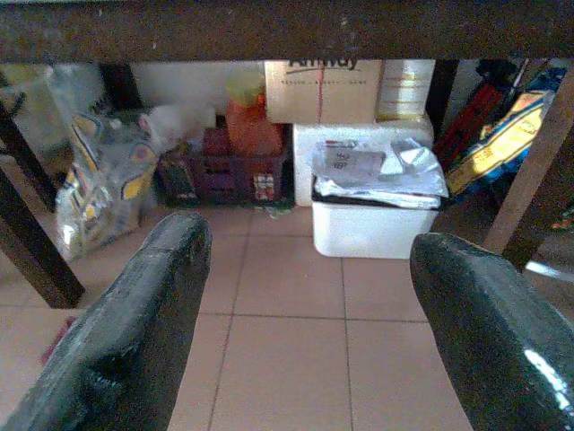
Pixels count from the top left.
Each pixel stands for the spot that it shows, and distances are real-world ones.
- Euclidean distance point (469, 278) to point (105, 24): 52.2 cm
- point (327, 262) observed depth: 101.2 cm
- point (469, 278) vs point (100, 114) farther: point (100, 114)
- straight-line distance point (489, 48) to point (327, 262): 67.7 cm
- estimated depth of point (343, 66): 89.8 cm
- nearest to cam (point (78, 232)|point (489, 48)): point (489, 48)
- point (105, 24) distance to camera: 44.9 cm
